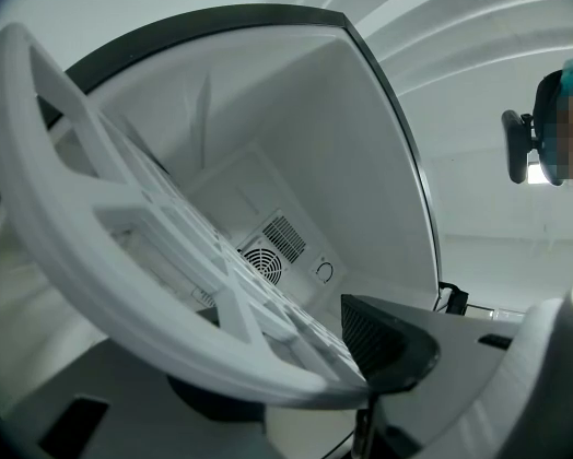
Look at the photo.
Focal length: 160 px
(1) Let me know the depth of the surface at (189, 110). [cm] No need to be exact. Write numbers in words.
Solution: seven centimetres
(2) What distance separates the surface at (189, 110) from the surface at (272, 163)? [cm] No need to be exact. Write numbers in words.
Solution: twenty centimetres
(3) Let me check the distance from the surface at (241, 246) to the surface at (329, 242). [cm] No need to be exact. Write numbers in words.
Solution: eighteen centimetres
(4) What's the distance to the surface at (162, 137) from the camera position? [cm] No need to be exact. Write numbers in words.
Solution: seven centimetres
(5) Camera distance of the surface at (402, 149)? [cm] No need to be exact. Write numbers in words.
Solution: eleven centimetres
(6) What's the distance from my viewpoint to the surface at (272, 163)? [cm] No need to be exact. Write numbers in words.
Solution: twenty-six centimetres
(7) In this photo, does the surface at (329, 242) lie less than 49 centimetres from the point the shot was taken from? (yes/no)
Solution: yes
